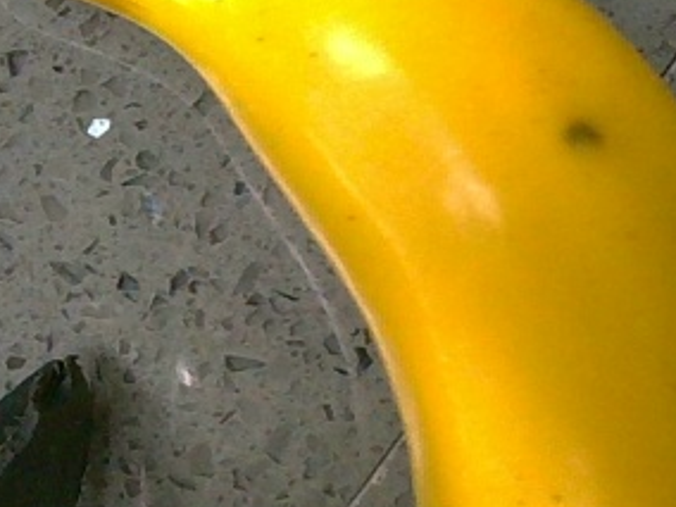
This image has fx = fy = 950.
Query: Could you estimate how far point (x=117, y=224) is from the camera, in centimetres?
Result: 10.8 cm, roughly.
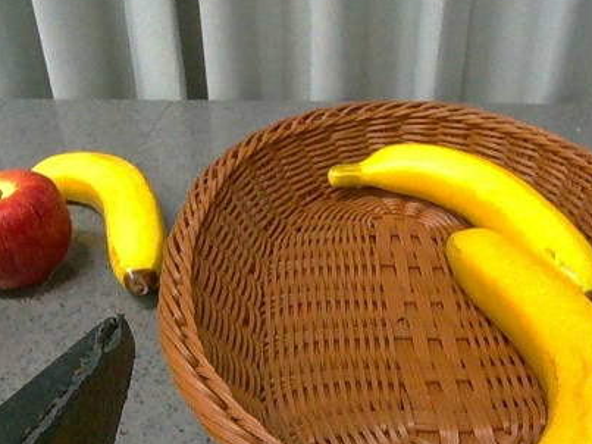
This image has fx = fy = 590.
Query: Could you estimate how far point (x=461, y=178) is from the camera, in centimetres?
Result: 38.0 cm, roughly.
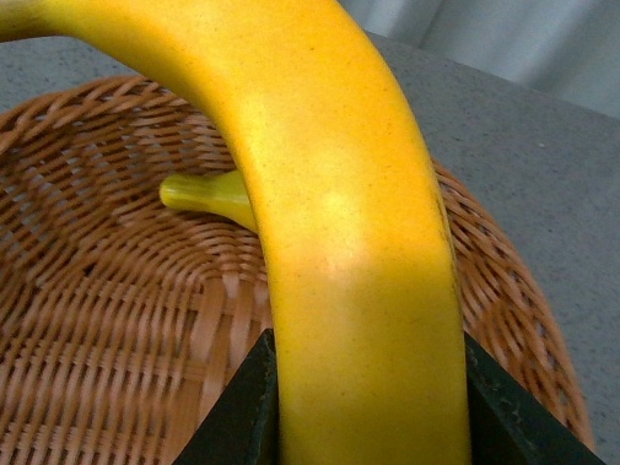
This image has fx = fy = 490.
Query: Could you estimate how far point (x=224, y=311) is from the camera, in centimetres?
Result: 22.0 cm, roughly.
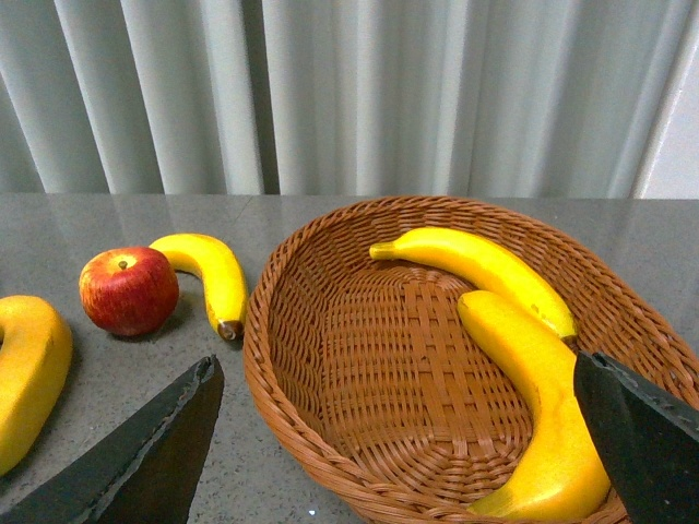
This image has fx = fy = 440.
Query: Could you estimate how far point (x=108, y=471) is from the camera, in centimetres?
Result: 6.4 cm, roughly.
